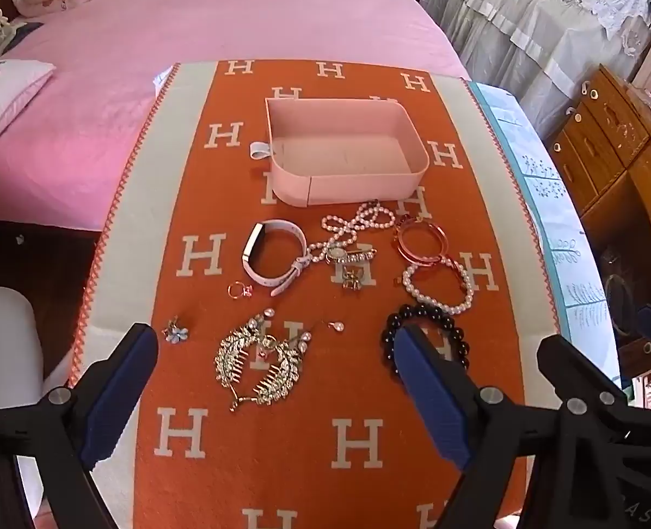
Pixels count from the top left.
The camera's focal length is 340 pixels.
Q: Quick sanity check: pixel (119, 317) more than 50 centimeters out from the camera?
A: no
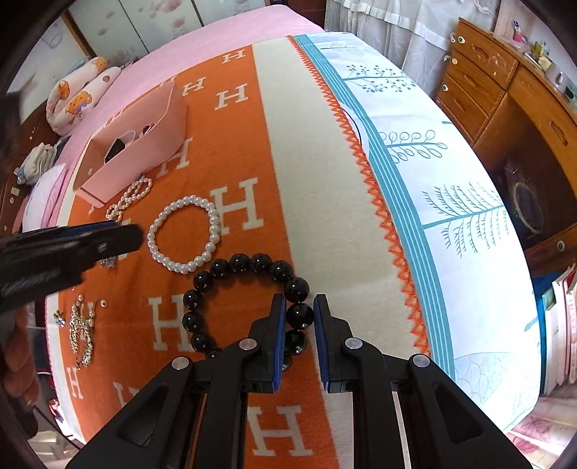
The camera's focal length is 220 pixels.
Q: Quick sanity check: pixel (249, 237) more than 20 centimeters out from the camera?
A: no
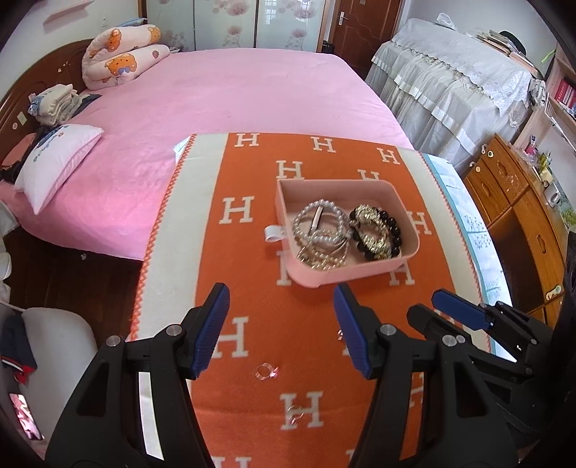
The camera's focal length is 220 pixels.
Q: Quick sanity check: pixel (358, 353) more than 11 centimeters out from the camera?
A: no
